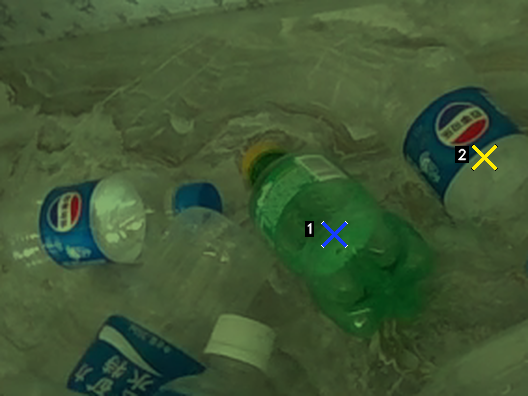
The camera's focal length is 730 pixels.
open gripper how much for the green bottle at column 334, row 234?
0.055 m
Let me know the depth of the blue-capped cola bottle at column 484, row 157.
0.353 m
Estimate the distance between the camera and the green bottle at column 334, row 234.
0.357 m
